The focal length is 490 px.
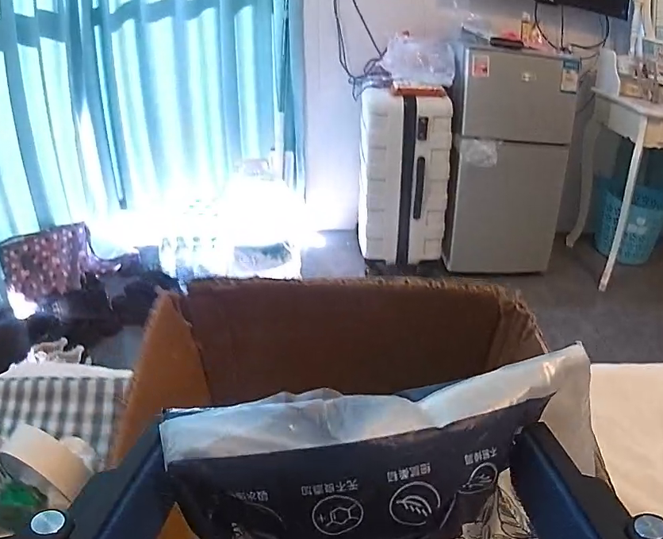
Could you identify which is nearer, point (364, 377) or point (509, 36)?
point (364, 377)

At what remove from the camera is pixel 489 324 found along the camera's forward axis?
0.313m

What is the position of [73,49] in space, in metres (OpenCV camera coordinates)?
(-1.058, -0.906, 1.664)

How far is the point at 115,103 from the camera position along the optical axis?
1.868 meters

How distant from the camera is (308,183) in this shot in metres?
1.997

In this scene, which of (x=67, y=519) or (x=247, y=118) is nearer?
(x=67, y=519)

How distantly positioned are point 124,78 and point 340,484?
2.119 metres

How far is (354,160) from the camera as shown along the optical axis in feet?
6.343

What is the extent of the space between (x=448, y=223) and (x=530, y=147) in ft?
1.272

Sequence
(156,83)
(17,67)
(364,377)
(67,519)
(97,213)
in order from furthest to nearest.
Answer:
(97,213) > (156,83) > (17,67) > (364,377) > (67,519)

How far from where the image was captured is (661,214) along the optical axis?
167.1 cm

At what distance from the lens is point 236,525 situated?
0.101 m

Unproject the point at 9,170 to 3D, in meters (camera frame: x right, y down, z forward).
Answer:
(-1.151, -0.366, 1.460)

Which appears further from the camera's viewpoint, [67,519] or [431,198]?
[431,198]

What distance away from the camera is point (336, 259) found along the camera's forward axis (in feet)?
6.084

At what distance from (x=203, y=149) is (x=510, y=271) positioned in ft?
4.360

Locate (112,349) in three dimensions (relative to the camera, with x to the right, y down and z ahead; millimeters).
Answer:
(-676, 239, 1391)

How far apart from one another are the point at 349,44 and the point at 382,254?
80.1cm

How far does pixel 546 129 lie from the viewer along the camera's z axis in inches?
57.09

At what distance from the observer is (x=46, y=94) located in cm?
155.4

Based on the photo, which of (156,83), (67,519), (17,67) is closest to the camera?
(67,519)

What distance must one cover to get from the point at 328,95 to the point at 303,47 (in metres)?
0.216

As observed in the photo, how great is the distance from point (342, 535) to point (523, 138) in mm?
1574
